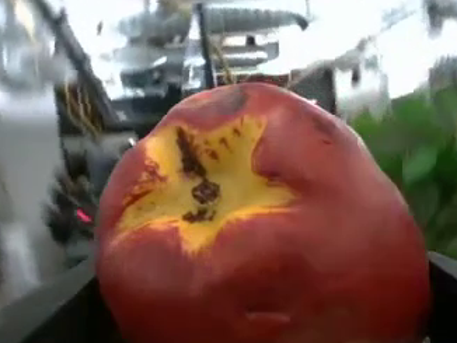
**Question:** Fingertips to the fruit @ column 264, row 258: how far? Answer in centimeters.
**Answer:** about 4 cm

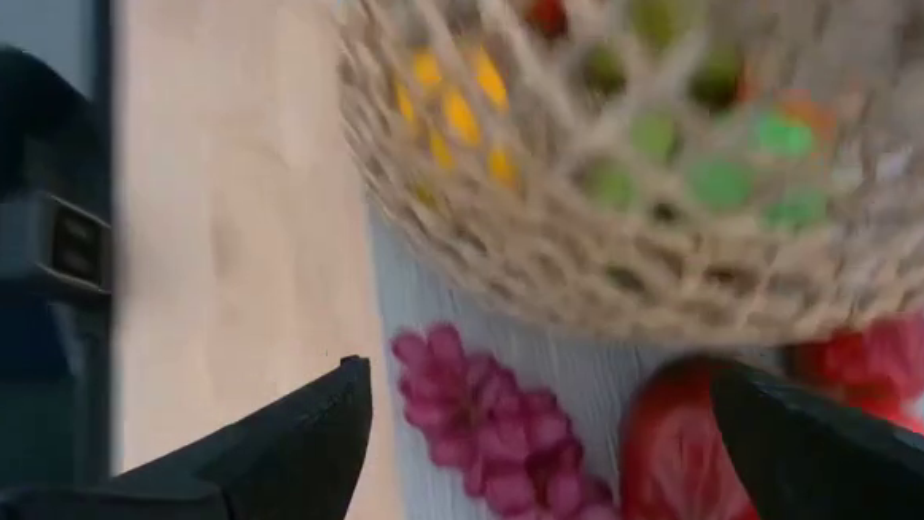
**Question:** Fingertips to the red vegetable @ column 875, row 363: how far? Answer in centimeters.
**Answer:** about 21 cm

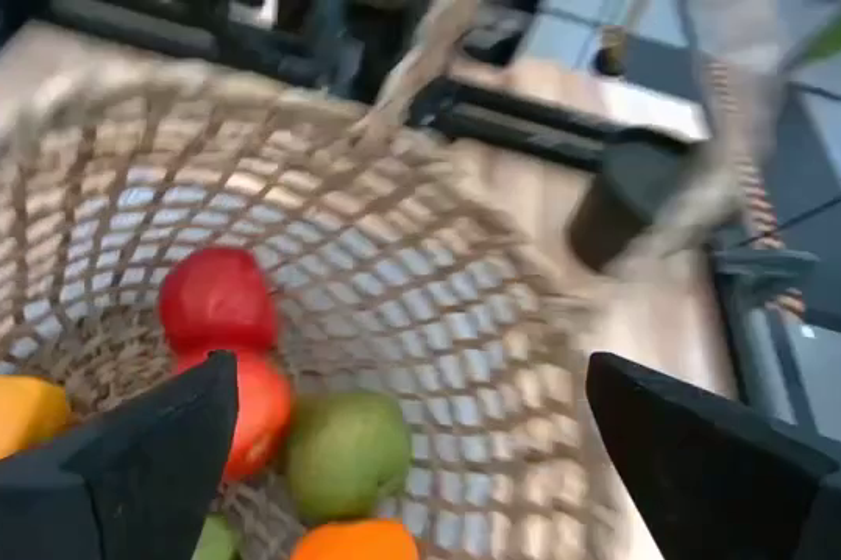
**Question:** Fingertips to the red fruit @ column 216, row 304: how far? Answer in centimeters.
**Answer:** about 21 cm

